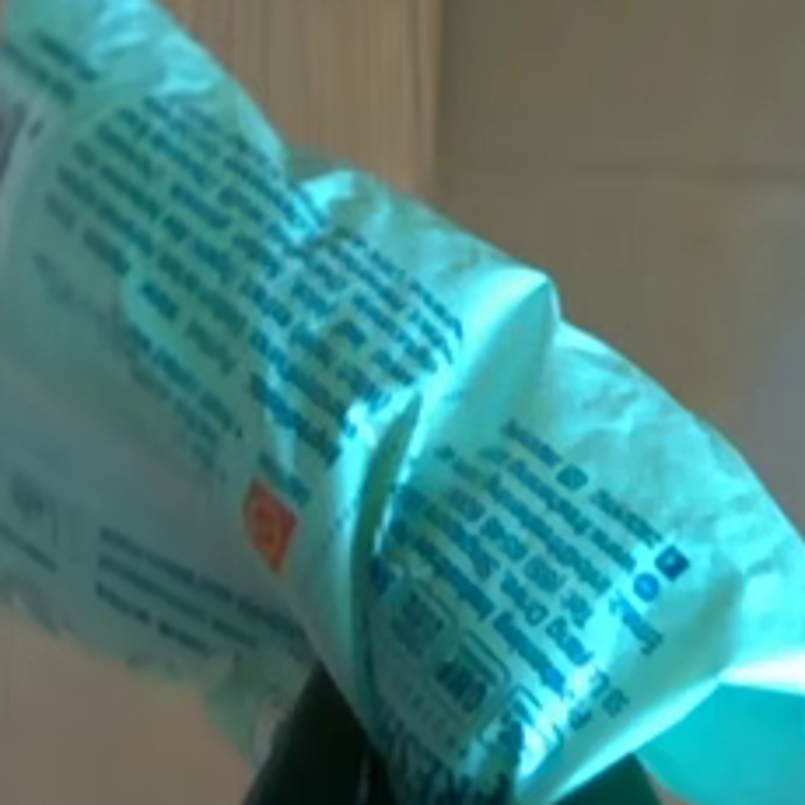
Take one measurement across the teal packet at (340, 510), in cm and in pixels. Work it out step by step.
True size ≈ 4.8 cm
Opposite edges: (204, 688), (529, 267)
Apparent size = √((529 − 204)² + (688 − 267)²) = 532 px
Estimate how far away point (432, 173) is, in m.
0.460
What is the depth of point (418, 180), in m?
0.451
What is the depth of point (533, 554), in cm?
8.1
